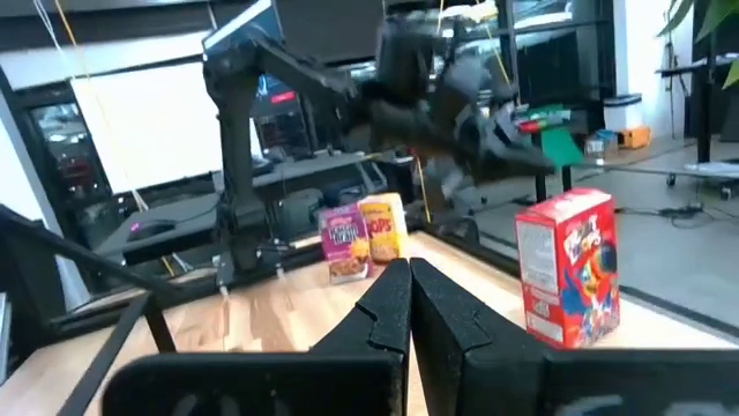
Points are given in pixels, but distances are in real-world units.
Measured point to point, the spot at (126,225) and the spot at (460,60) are 124 centimetres apart.
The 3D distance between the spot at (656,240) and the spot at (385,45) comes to 277 centimetres.
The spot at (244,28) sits 118 centimetres from the camera.
